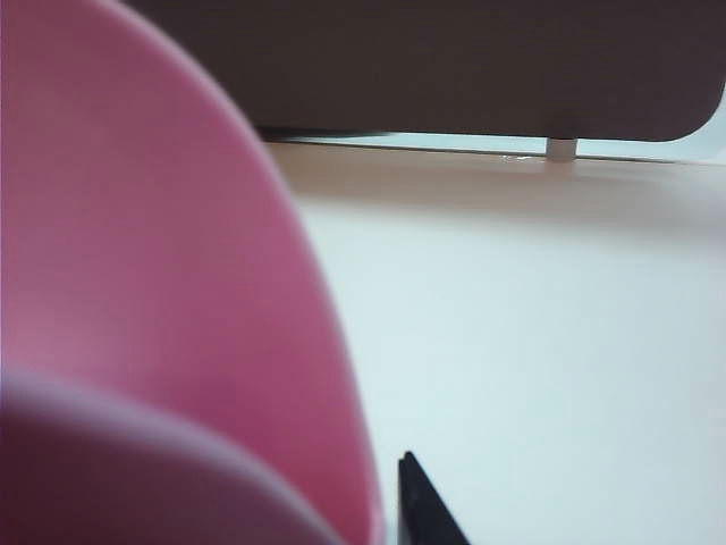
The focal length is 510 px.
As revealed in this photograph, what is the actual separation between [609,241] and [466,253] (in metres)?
0.09

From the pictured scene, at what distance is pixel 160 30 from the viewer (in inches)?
19.87

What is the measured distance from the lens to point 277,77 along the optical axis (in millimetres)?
494

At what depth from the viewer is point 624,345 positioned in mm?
273

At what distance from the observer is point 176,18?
494 mm

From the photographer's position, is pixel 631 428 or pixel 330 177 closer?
pixel 631 428

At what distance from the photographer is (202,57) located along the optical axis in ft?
1.67

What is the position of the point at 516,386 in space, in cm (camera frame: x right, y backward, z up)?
(7.5, -26.3, -5.9)

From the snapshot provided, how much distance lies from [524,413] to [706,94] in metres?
0.28

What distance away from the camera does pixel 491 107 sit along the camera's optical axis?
43.4 cm

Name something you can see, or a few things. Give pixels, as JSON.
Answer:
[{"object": "handle", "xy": [137, 466]}]

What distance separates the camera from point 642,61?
372mm

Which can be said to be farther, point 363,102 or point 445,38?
point 363,102

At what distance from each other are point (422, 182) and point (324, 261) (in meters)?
0.13

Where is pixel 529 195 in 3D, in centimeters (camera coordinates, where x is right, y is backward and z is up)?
(12.4, -40.1, 5.8)

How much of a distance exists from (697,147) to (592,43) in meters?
0.13

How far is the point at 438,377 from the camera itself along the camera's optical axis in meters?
0.28

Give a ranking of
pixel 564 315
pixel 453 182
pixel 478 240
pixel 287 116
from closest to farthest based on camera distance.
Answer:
pixel 564 315
pixel 478 240
pixel 453 182
pixel 287 116
